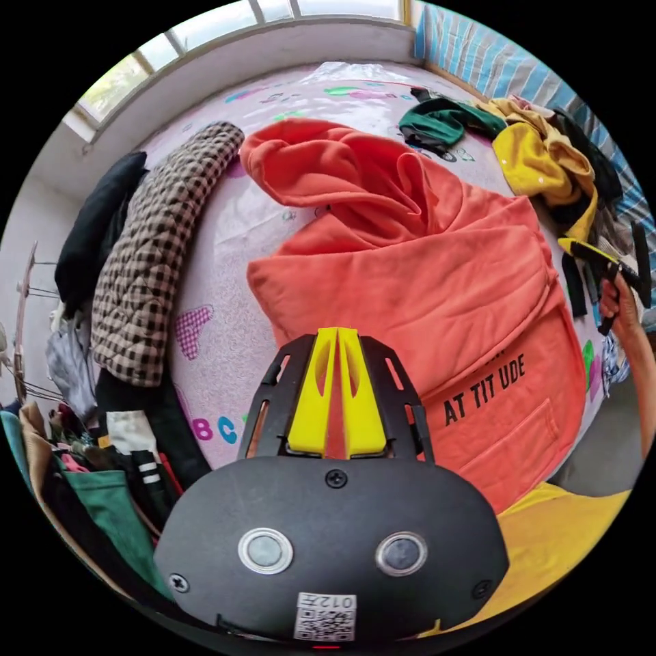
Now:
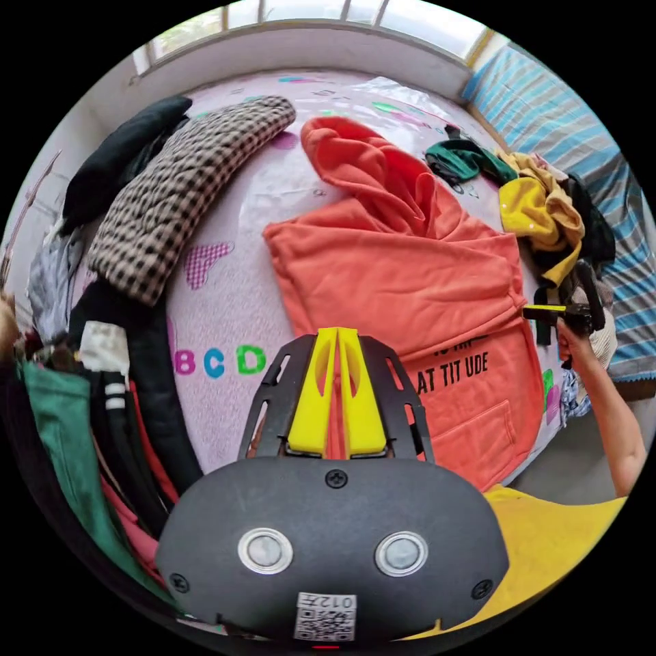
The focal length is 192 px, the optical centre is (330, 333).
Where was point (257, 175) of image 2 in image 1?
[220, 218]
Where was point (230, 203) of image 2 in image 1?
[200, 260]
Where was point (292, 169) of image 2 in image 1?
[253, 197]
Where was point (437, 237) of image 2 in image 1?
[442, 229]
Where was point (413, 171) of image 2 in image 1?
[389, 155]
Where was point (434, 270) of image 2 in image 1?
[445, 275]
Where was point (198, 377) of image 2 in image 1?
[218, 442]
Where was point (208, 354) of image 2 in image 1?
[220, 422]
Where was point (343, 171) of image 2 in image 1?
[305, 183]
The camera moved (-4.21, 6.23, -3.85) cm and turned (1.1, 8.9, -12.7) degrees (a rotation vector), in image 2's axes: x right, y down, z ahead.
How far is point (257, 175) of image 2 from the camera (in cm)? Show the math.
Match in image 1: (220, 218)
Lens distortion: too large to triangulate
Depth by eye ≈ 28.2 cm
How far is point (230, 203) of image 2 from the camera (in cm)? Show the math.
Match in image 1: (200, 260)
Lens distortion: too large to triangulate
Depth by eye ≈ 26.8 cm
